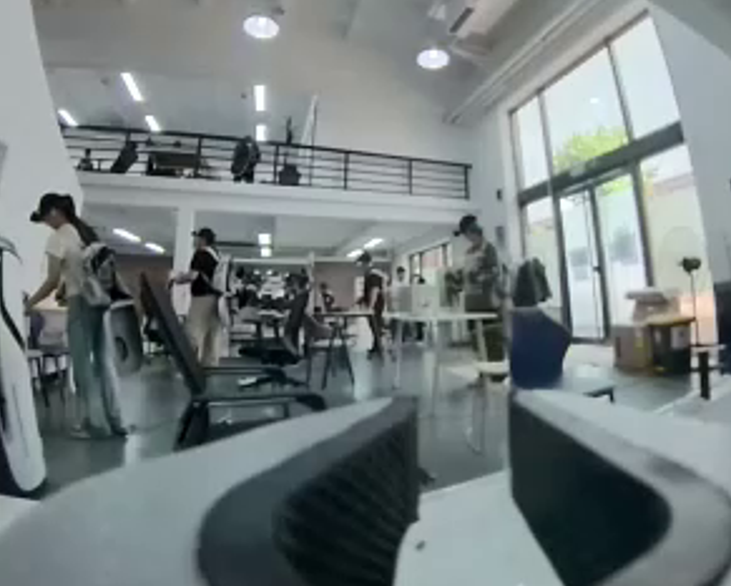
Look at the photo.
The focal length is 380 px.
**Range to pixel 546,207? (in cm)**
Estimated at 534.7 cm.

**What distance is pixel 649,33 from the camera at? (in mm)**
I'd estimate 3118 mm.

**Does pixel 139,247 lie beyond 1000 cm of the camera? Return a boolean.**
false

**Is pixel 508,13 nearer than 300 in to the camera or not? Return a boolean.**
true

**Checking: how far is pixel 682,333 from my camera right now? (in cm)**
275.2 cm from the camera.

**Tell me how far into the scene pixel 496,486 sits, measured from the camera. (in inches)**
30.0 in from the camera.

